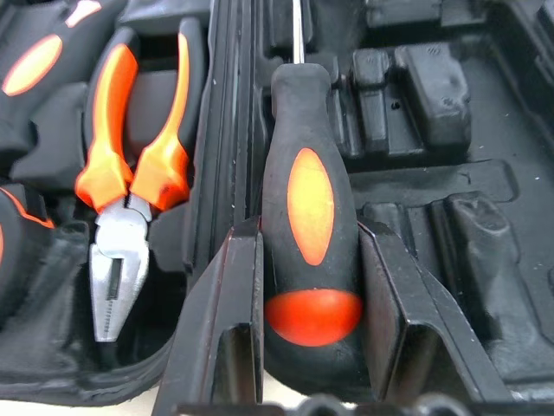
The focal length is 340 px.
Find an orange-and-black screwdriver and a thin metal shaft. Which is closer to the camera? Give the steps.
Orange-and-black screwdriver: pixel (308, 211), depth: about 8.0 cm
Thin metal shaft: pixel (297, 17), depth: about 14.2 cm
Comparison: 8.0 < 14.2
Answer: orange-and-black screwdriver
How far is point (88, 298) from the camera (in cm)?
11.2
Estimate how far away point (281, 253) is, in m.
0.078
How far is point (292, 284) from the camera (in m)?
0.074
